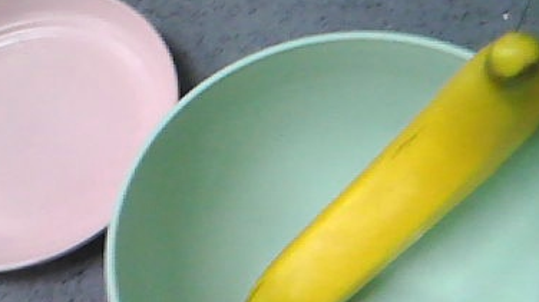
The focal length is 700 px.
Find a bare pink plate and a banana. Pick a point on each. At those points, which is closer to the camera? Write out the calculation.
Bare pink plate: pixel (6, 123), depth ~ 43.1 cm
Banana: pixel (496, 100), depth ~ 25.4 cm
Depths: 25.4 < 43.1
Answer: banana
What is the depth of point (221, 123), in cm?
32.5
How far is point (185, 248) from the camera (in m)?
0.326
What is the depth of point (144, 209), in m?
0.301
